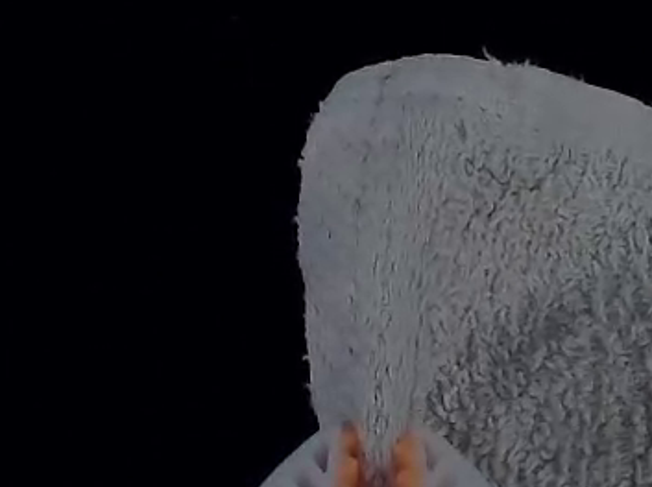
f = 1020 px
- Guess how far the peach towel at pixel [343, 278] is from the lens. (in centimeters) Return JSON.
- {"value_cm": null}
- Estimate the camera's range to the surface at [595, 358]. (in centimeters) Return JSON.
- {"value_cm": 15.6}
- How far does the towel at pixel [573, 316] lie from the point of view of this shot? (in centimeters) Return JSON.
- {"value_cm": 15.7}
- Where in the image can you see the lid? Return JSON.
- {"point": null}
